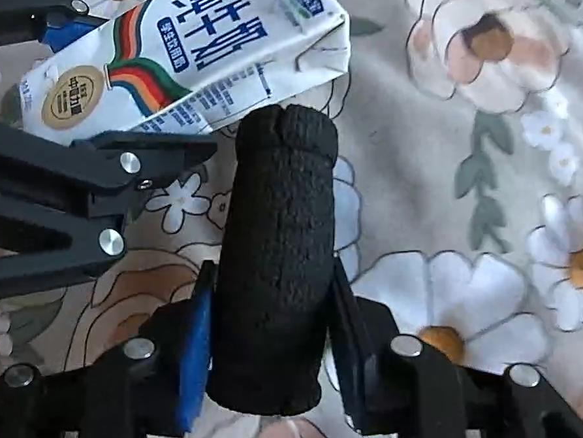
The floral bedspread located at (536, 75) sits 146 mm from the camera.
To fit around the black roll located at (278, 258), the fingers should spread 28 mm.
